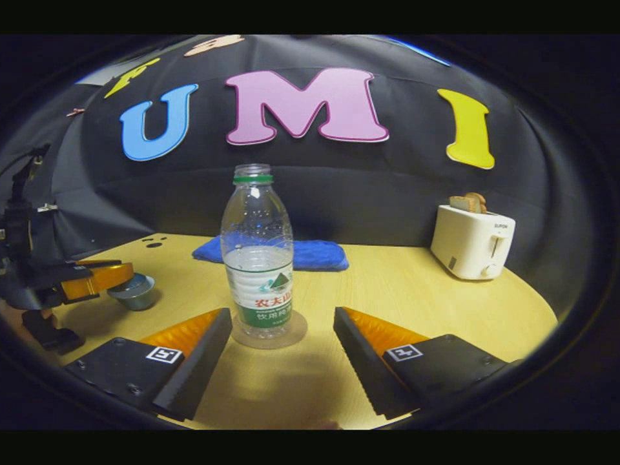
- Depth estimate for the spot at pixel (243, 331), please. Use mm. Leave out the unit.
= 226
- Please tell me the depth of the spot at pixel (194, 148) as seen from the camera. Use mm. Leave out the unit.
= 562
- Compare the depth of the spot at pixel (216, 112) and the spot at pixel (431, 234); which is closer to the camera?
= spot at pixel (216, 112)
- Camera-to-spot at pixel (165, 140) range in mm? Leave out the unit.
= 538
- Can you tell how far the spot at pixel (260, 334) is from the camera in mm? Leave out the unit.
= 217
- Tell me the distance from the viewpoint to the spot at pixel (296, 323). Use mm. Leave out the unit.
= 262
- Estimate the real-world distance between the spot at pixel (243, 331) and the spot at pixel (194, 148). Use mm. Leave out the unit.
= 631
